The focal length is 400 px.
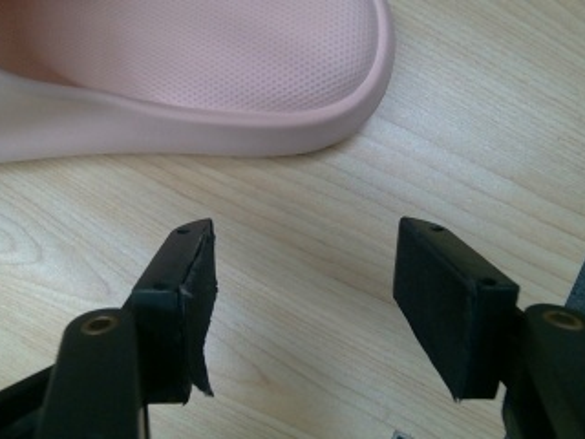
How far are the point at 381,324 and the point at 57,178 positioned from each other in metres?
0.16

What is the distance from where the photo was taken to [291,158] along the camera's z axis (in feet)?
0.59

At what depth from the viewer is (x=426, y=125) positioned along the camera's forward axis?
0.18m

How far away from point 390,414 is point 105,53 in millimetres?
192

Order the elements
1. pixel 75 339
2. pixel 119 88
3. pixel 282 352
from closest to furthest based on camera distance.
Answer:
pixel 75 339
pixel 119 88
pixel 282 352

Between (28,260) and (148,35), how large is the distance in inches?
4.43

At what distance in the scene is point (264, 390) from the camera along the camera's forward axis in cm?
17.2

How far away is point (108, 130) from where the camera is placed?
153mm

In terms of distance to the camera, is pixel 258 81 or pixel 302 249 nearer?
pixel 258 81

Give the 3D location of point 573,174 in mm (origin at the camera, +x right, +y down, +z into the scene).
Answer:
(128, -20, 186)

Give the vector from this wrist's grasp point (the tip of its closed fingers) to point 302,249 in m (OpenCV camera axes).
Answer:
(0.001, 0.007, 0.065)

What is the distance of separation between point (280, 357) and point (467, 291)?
11.6cm

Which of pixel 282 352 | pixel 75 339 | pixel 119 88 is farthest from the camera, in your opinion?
pixel 282 352

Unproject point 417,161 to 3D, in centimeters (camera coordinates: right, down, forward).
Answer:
(5.7, -2.6, 18.4)

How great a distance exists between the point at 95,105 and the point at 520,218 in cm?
18.4

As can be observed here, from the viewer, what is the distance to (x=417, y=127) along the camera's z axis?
0.607 feet

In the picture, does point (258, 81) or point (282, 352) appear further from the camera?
point (282, 352)

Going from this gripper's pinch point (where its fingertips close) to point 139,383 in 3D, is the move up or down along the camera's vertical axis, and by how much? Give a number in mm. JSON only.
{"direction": "down", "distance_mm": 16}

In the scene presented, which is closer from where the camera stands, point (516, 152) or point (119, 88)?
point (119, 88)

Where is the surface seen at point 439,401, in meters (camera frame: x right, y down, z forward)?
(0.064, 0.079, 0.175)

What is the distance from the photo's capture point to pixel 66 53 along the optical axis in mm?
158

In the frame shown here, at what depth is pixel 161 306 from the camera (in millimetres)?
69

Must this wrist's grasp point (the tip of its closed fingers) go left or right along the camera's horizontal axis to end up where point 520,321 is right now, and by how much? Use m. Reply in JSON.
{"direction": "right", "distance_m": 0.037}

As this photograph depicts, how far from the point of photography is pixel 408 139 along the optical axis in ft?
0.60

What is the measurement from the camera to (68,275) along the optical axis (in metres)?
0.17

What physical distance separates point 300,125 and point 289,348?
9.5 cm

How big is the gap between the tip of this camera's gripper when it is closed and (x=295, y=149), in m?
0.07
